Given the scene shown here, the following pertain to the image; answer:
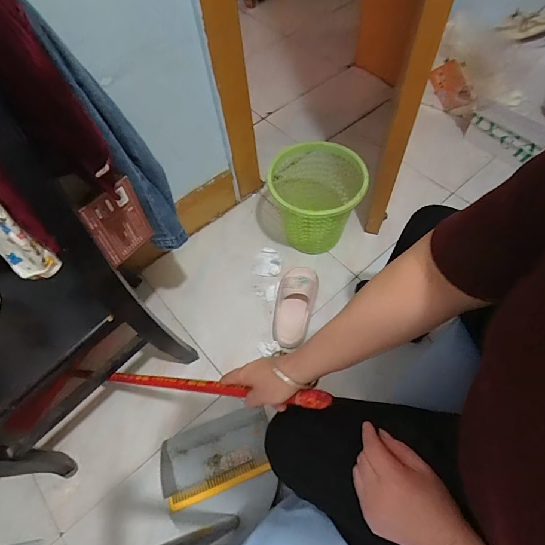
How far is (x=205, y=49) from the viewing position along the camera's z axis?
3.097 ft

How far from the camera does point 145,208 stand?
687 millimetres

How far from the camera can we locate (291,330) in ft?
3.457

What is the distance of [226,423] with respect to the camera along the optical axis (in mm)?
950

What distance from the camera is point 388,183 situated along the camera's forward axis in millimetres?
1161

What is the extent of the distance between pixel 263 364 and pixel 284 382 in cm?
4.3

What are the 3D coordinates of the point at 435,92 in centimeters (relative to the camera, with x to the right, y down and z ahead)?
(81.4, -90.0, 178.1)

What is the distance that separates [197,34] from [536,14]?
131.2cm

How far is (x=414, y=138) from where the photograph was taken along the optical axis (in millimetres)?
1578

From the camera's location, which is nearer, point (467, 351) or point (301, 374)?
point (301, 374)

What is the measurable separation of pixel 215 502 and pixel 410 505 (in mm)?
559

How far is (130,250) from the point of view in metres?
0.686

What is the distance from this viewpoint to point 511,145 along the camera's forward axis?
1.411m

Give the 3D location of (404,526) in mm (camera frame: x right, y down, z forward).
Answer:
(132, 254, 359)

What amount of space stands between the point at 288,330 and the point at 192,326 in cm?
29.4

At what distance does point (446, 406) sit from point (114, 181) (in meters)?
0.643

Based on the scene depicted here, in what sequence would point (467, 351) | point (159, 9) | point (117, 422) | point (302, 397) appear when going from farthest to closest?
point (117, 422)
point (159, 9)
point (467, 351)
point (302, 397)

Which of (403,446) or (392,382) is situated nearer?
(403,446)

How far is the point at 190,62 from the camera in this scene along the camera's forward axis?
99.1 centimetres

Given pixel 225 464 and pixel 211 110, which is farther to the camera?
pixel 211 110

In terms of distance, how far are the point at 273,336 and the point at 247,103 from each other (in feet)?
2.539

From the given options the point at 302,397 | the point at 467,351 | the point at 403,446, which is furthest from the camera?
the point at 467,351

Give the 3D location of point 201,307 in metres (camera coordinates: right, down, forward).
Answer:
(-0.225, 0.110, 1.153)
